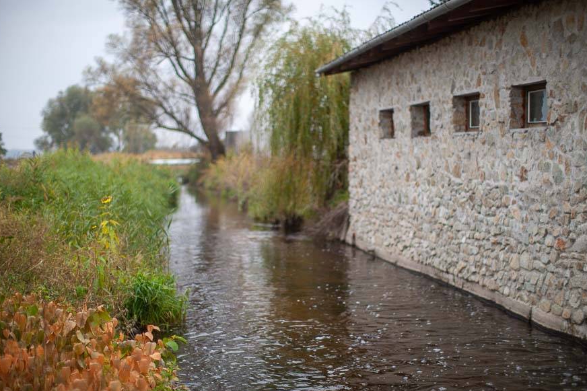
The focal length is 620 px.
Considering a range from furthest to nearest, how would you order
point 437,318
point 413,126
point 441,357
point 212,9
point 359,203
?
point 212,9 > point 359,203 > point 413,126 > point 437,318 > point 441,357

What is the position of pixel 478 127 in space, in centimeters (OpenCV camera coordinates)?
(245, -90, 825)

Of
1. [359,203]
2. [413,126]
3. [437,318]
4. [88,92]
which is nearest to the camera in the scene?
[437,318]

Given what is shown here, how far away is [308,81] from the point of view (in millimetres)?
13856

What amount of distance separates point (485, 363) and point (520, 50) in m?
3.45

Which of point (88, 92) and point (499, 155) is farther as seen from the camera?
point (88, 92)

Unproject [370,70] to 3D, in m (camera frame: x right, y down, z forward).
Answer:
(1.40, -2.26, 11.31)

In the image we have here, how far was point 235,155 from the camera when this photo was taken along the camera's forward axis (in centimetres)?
2659

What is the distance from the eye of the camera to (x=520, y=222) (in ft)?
22.7

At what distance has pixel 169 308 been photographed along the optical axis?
22.1ft

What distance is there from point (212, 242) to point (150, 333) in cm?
890

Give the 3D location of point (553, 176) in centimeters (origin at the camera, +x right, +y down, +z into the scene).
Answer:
(264, -19, 633)

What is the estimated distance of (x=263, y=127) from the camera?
14738 mm

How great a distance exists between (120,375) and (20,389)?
0.59 m

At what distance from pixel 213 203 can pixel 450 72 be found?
15969 mm

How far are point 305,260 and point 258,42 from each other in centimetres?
642

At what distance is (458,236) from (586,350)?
114 inches

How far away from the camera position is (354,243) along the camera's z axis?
12.7 meters

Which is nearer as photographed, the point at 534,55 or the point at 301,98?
the point at 534,55

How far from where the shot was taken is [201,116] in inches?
1185

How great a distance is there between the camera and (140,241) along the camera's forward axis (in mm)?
8480

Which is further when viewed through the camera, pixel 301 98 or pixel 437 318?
pixel 301 98

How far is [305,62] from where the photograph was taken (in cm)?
1389
